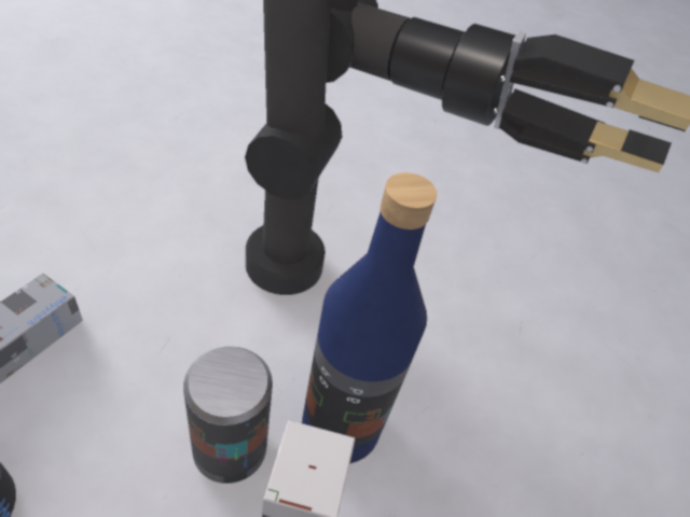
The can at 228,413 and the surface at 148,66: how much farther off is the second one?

49.4 cm

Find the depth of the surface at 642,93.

39.9 cm

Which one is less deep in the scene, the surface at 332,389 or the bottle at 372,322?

the bottle at 372,322

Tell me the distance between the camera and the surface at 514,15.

122.4 cm

